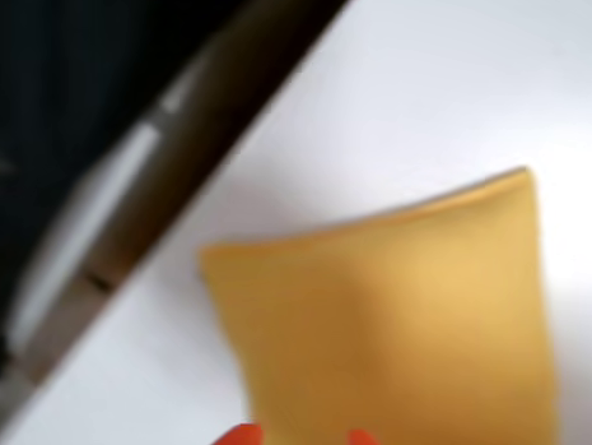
Using depth, how far is pixel (531, 148) from pixel (372, 61)?
A. 5.8 cm
B. 3.0 cm
C. 1.6 cm
D. 0.8 cm
A

What distance separates pixel (544, 120) from the camera?
A. 13.4 cm
B. 7.5 cm
C. 4.2 cm
D. 2.3 cm
A

Quick one: depth of pixel (1, 135)?
A. 25.2 cm
B. 16.1 cm
A

what depth is pixel (372, 61) at
A. 14.4 cm
B. 7.6 cm
C. 4.0 cm
A

